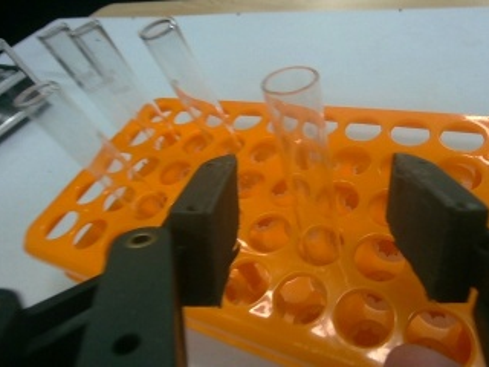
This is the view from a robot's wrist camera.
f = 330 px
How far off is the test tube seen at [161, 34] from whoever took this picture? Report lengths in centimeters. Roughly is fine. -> 13 centimeters
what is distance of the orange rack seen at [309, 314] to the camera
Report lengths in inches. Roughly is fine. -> 5 inches
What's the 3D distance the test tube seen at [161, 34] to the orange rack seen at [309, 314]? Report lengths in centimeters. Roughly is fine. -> 12 centimeters
